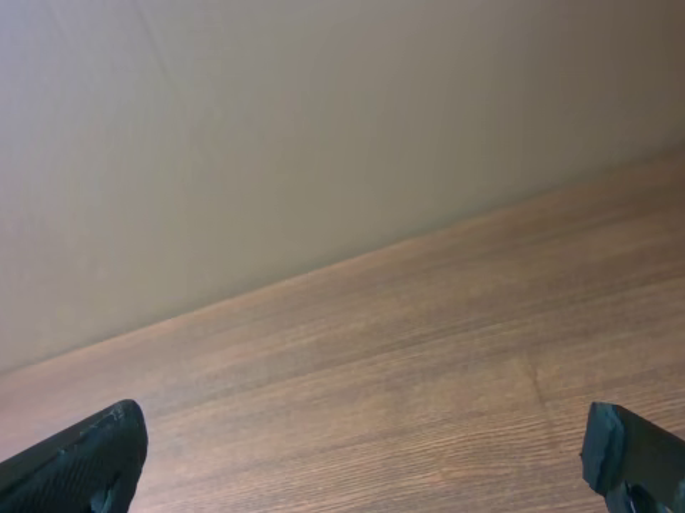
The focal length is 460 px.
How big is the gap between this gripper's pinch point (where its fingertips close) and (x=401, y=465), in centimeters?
24.4

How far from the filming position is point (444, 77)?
1.807 ft

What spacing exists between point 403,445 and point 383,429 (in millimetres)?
25

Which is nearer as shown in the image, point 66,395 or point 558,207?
point 558,207

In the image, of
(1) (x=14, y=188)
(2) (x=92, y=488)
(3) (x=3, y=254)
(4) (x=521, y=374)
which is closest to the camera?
(2) (x=92, y=488)

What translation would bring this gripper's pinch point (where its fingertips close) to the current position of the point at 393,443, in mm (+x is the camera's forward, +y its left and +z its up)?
(236, -31, -100)

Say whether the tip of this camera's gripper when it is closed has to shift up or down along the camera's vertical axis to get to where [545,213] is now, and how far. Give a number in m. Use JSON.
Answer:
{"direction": "up", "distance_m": 0.087}

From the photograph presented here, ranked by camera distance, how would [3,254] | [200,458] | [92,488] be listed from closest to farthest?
[92,488] → [200,458] → [3,254]

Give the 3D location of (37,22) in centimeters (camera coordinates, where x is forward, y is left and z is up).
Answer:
(55.7, 35.3, 27.3)

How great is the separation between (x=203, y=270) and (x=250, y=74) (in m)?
0.284

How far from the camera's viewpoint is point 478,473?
0.926ft

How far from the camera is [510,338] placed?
1.233ft

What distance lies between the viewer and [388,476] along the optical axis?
0.308m

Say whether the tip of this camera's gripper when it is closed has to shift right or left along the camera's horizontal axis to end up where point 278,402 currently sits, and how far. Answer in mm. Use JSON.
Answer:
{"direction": "left", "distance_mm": 63}

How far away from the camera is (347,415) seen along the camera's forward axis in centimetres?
37.4

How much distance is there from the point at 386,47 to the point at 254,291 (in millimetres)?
371

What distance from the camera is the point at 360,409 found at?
0.375m

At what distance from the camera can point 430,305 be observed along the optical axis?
0.466 m

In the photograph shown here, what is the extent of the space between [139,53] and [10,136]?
21.2cm

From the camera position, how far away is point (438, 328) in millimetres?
426

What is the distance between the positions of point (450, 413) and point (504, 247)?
238mm

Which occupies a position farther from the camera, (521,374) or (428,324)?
(428,324)

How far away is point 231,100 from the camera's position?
58.1 cm

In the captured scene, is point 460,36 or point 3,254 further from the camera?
point 3,254

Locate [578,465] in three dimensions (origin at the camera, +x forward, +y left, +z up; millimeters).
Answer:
(259, -138, -122)

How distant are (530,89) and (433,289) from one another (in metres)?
0.281

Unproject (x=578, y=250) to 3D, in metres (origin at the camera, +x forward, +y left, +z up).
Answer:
(0.448, -0.237, 0.006)
